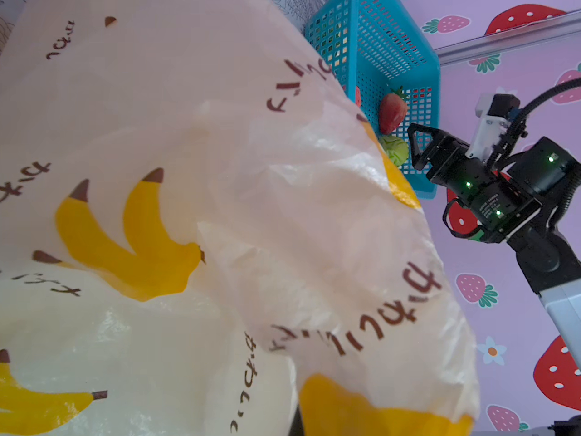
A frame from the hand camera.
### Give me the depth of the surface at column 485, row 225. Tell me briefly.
About 0.401m.

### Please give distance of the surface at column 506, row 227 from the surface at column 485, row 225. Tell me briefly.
approx 0.028m

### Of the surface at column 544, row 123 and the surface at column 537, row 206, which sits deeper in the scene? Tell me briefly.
The surface at column 544, row 123, by depth.

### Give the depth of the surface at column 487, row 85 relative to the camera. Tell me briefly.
Its depth is about 0.675m.

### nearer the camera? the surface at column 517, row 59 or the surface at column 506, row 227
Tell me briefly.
The surface at column 506, row 227 is closer to the camera.

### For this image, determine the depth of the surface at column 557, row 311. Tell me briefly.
0.326m.

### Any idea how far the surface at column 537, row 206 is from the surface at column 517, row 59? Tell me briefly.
It comes to 0.478m.

